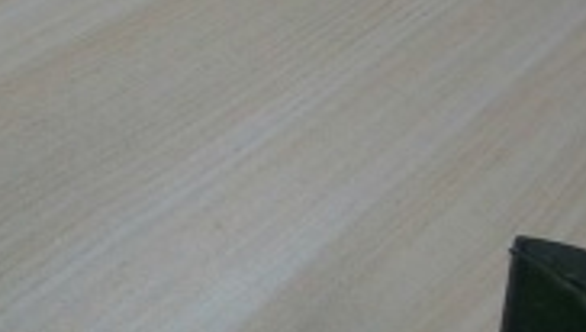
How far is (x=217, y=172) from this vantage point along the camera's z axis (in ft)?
0.52

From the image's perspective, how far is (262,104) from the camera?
0.17 metres

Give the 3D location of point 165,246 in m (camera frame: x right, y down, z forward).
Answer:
(-0.026, 0.017, 0.142)

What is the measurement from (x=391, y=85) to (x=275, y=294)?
72 millimetres

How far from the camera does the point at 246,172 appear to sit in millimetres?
159

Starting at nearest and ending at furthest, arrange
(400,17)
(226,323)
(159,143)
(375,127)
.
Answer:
(226,323) → (159,143) → (375,127) → (400,17)

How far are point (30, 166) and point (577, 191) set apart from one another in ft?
0.43

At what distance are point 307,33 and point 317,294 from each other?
0.257ft

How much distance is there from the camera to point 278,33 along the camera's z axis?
0.624 feet

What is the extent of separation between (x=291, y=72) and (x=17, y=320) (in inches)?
3.68

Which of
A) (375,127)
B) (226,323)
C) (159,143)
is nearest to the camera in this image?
(226,323)

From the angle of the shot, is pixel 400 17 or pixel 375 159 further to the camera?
pixel 400 17

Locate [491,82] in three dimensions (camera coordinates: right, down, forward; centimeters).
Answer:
(5.2, -2.2, 19.9)

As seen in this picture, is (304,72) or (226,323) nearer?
(226,323)

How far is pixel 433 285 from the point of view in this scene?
154mm

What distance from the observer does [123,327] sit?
0.422 ft

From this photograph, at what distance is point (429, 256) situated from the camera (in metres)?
0.16

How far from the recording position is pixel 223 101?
170 mm

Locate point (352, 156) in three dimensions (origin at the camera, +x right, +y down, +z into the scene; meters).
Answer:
(0.013, -0.002, 0.170)

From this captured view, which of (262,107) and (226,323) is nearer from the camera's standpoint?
(226,323)

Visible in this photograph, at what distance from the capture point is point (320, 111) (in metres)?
0.18

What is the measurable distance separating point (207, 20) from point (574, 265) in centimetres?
12.3
